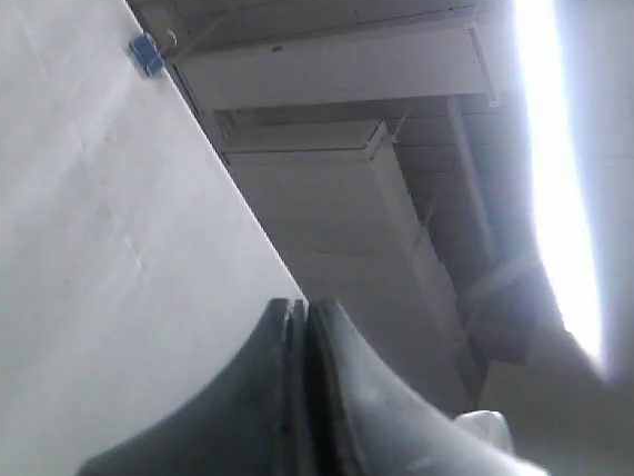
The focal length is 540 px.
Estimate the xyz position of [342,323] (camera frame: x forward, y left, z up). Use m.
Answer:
(0.100, -0.005, -0.015)

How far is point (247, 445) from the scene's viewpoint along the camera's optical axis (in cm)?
6.2

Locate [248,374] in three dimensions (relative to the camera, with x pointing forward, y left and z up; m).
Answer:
(0.083, 0.010, -0.020)

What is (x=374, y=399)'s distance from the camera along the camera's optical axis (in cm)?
7.6

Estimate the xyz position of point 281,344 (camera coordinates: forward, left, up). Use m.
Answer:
(0.093, 0.006, -0.018)

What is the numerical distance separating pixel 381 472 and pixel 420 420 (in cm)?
1.6

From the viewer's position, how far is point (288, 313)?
10.8 centimetres

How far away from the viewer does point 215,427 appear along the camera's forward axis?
0.067 meters

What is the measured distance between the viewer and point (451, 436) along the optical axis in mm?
66

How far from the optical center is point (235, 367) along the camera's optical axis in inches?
3.35

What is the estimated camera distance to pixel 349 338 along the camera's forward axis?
9.7cm

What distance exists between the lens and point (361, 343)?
0.309 ft

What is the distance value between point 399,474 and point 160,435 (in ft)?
0.091

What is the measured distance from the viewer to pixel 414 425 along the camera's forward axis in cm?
6.9

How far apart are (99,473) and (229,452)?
13 mm
